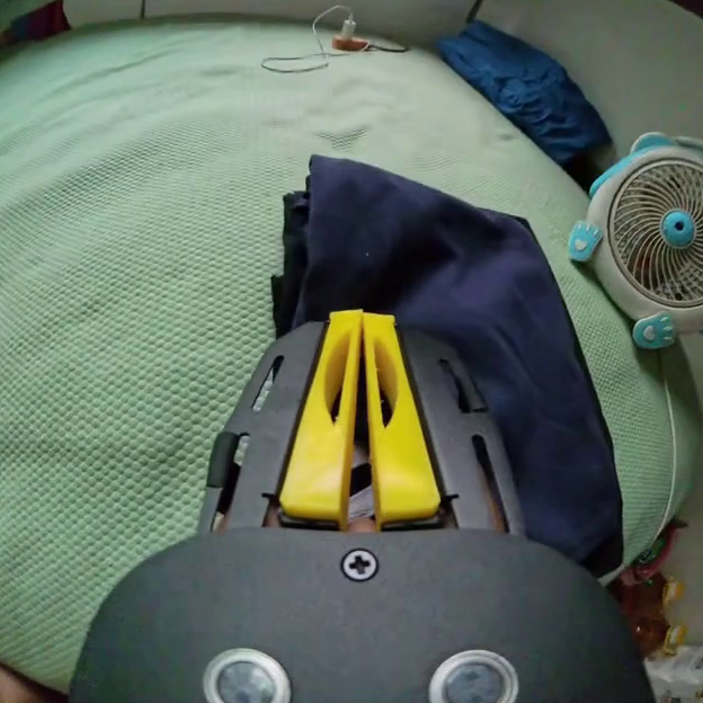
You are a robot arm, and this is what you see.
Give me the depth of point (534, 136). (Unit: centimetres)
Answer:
60 cm.
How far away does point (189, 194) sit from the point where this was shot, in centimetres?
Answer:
28 cm.
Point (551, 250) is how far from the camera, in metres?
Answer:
0.38 m.
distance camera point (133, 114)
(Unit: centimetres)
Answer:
32 cm.
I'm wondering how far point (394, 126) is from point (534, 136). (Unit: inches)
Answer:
18 in.
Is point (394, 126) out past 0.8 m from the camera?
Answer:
No.
